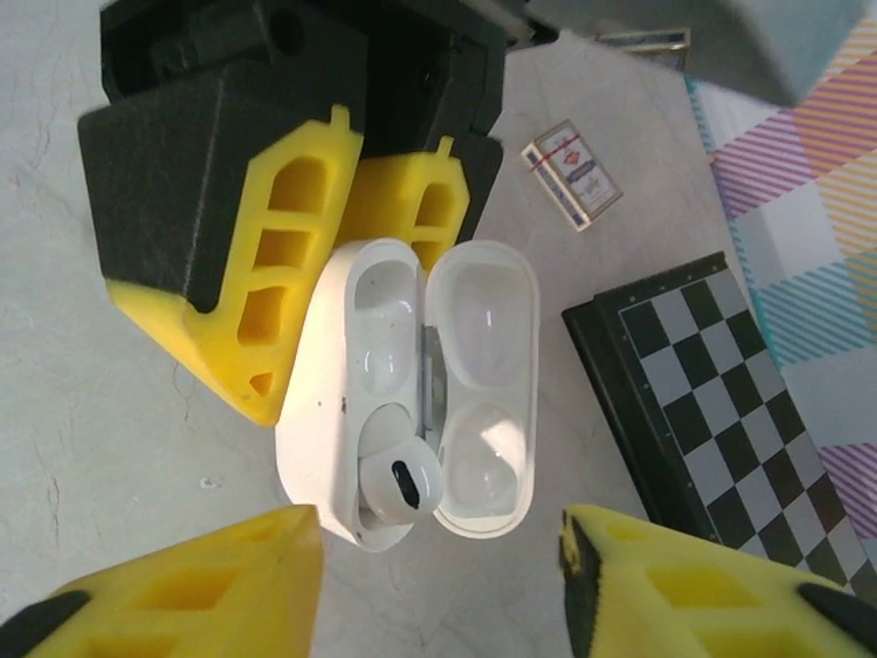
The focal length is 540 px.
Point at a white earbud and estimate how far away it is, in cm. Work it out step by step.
Position in the image: (400, 472)
Edge pixels: (401, 406), (401, 524)
Span in pixels = 524 - 406 = 118 px
Real span ≈ 2.2 cm
Distance from the camera = focal length · real span / span in pixels = 540 · 2.2 / 118 = 10.1 cm
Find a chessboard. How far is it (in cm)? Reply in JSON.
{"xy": [717, 446], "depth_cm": 42.3}
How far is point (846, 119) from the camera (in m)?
0.520
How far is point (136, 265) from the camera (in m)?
0.092
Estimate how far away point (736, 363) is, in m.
0.463
